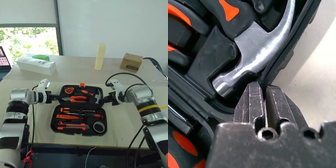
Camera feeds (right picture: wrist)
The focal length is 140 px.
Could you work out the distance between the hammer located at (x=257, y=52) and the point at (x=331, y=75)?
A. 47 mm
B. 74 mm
B.
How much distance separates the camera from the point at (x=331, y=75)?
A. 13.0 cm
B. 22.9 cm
A.
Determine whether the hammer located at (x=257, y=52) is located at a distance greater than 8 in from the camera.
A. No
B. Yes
A.
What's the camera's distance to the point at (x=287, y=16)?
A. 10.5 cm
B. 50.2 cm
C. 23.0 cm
A.
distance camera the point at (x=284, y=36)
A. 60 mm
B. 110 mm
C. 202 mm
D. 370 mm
B.
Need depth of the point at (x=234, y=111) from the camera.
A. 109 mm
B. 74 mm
B.
